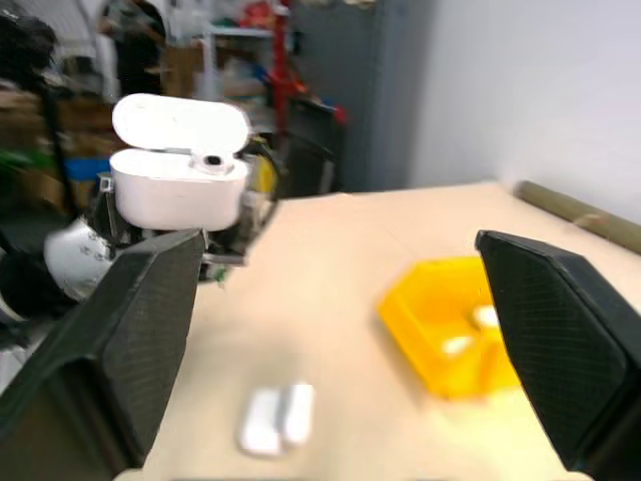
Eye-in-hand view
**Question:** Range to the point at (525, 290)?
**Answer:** 79 mm

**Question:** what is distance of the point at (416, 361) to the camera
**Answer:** 356 mm

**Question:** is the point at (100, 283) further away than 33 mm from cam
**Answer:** Yes

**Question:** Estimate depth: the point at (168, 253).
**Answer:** 77 mm

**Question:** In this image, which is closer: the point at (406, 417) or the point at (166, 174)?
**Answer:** The point at (166, 174)

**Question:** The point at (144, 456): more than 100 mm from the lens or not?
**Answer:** No

